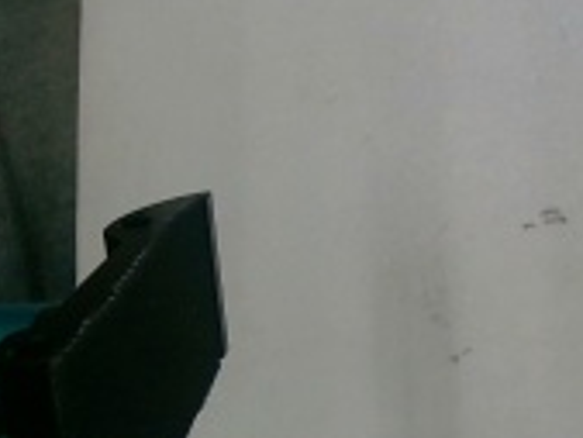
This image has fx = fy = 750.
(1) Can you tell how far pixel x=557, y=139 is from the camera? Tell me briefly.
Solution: Measured from the camera, pixel x=557, y=139 is 26.3 centimetres away.
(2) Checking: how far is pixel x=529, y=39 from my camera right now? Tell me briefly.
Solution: Measured from the camera, pixel x=529, y=39 is 27.6 centimetres away.
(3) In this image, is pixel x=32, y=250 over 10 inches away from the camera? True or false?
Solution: True.
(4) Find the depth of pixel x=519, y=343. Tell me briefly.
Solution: Measured from the camera, pixel x=519, y=343 is 24.4 centimetres away.
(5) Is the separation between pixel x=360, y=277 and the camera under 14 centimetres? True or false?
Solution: False.
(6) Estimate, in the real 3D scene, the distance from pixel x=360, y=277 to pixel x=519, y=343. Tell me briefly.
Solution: Measured point to point, pixel x=360, y=277 and pixel x=519, y=343 are 5.8 centimetres apart.
